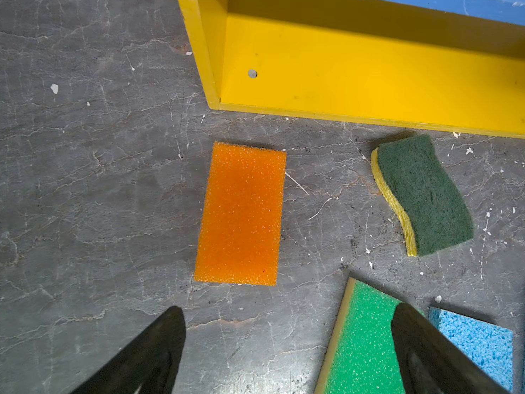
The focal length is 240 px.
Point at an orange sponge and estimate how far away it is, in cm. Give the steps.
Pixel: (237, 257)
Edge pixels: (203, 211), (280, 219)
Size in the image = √((280 − 203)² + (219 − 211)²) = 77 px
Real size ≈ 6.7 cm
Depth = focal length × real size ÷ size in the image = 240 × 6.7 ÷ 77 = 20.9 cm
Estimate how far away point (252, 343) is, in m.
0.202
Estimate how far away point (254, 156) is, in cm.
22.2
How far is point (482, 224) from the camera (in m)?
0.266
